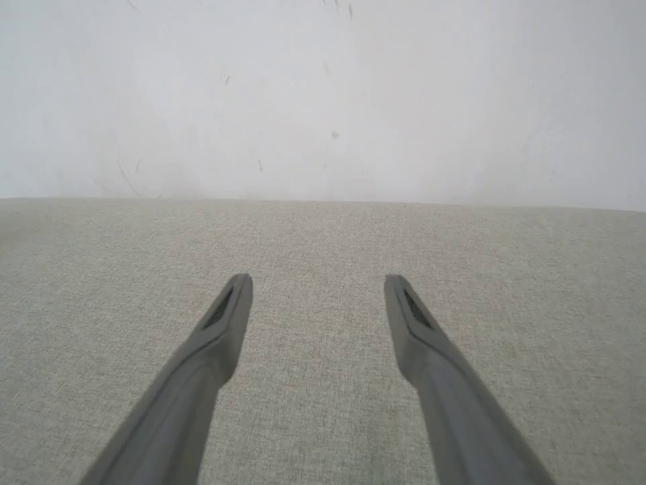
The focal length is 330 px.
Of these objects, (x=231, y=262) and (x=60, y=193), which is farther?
(x=60, y=193)

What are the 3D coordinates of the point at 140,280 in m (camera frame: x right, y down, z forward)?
(-0.137, 0.029, 0.250)

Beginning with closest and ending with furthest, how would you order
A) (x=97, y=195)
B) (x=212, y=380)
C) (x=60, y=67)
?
(x=212, y=380), (x=60, y=67), (x=97, y=195)

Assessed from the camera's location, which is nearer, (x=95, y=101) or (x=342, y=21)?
(x=342, y=21)

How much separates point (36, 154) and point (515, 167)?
0.814 metres

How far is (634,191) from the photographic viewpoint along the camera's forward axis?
1.478 ft

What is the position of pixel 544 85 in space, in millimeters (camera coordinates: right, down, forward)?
(271, -192, 403)

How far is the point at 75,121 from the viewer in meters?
0.547

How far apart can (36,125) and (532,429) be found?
78.5 centimetres

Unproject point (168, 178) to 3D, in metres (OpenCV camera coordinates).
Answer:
(-0.270, -0.111, 0.578)

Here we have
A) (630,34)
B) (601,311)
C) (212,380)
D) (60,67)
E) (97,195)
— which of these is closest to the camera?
(212,380)

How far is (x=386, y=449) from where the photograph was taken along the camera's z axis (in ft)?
0.474

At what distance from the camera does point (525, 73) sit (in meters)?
0.400

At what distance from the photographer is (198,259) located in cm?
27.4

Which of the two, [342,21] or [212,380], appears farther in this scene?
[342,21]

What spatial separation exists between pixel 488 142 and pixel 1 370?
0.534m

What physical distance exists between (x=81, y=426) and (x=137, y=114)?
0.499 m

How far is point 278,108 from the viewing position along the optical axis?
47.8 centimetres

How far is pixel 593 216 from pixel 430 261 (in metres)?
0.207

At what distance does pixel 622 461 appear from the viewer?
137mm

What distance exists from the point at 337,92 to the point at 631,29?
0.343 meters

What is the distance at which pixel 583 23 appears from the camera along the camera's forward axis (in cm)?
36.1

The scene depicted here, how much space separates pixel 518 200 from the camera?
19.26 inches
